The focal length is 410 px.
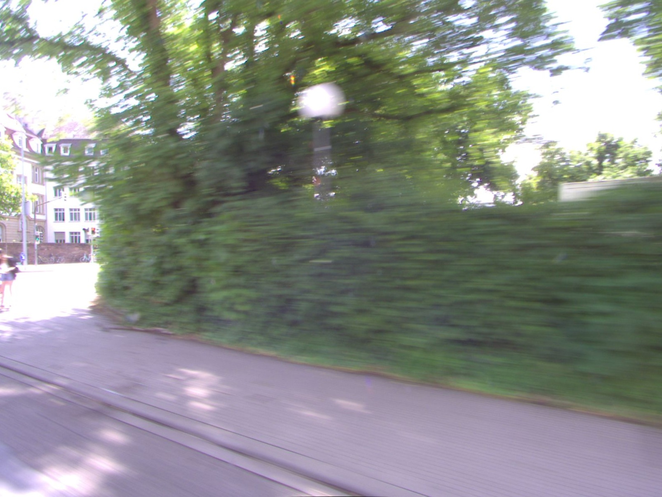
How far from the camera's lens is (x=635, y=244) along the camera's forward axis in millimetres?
3473

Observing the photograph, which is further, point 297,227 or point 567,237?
point 297,227

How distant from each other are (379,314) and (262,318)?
2.01 meters

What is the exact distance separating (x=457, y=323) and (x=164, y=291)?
17.6 feet

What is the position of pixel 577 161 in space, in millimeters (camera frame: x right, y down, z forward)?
(22724, -7680, 37247)

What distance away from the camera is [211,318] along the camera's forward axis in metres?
6.94

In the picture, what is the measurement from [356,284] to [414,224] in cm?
100

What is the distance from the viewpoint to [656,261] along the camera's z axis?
3651mm

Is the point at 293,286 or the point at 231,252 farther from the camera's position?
the point at 231,252

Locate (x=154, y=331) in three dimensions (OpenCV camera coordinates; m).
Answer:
(-3.23, 1.47, 7.47)

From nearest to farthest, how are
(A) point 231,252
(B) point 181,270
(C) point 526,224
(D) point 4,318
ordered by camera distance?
(C) point 526,224, (A) point 231,252, (B) point 181,270, (D) point 4,318

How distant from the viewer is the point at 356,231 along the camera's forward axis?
5.11 m

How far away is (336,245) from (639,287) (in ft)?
10.4

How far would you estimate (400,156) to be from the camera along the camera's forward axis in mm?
5671

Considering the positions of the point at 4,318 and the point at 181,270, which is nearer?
the point at 181,270

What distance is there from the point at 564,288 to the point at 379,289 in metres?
1.99

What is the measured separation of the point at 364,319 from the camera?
5.05 metres

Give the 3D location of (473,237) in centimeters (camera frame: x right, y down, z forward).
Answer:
(158, -12, 448)

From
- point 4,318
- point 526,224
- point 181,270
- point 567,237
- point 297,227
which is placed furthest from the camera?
point 4,318

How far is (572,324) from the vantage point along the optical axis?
4.06 meters

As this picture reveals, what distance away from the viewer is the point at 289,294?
5.69m

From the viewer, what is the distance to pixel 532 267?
13.4 feet

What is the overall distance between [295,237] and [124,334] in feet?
13.2
